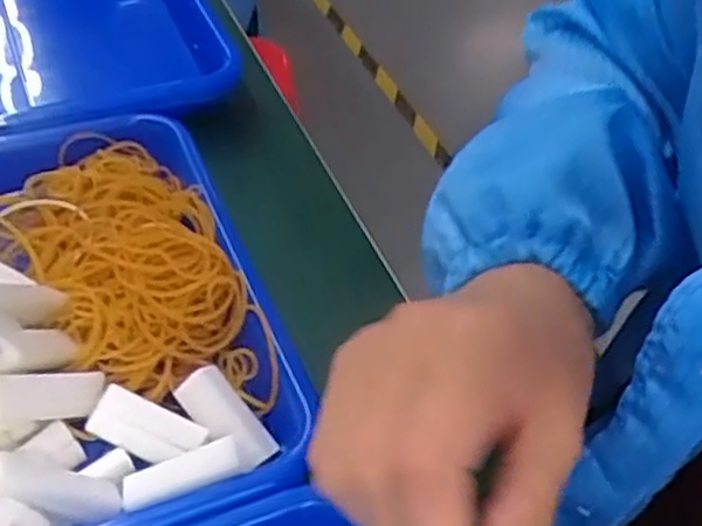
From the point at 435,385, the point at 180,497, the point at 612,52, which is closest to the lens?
the point at 435,385

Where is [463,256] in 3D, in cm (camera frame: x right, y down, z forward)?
(4.4, -0.2, 32.4)

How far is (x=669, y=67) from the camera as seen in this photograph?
0.349 metres

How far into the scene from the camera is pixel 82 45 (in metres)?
0.610

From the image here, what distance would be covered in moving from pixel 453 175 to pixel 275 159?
29.4 centimetres

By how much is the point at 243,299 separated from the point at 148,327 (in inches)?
1.69

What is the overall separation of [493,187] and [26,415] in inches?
7.77

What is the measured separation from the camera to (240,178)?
1.945 feet

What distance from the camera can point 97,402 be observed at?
34.1cm

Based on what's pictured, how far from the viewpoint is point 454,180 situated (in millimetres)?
327

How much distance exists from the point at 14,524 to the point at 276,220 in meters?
0.389

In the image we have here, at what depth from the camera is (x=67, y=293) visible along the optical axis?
0.380 meters

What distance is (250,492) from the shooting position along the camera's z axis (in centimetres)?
31.2

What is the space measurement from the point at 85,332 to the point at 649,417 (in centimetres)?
23.8

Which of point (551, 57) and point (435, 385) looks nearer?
point (435, 385)

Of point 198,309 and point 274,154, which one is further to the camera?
point 274,154

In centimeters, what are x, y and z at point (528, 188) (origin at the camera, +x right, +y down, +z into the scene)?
(6.4, -2.7, 30.0)

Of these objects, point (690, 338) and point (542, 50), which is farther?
point (542, 50)

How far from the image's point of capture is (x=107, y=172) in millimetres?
428

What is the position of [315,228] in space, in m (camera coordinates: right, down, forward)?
(-0.029, -0.028, 0.681)

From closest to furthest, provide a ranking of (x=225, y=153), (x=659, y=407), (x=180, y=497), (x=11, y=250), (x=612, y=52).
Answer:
(x=659, y=407), (x=180, y=497), (x=612, y=52), (x=11, y=250), (x=225, y=153)

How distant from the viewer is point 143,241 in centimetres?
39.3

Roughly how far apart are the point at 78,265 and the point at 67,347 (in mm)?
49
